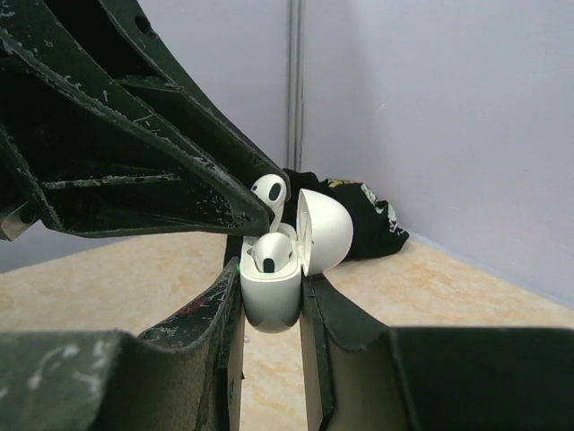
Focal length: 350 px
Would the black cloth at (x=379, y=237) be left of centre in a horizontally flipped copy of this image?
yes
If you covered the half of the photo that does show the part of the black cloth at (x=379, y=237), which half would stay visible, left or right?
left
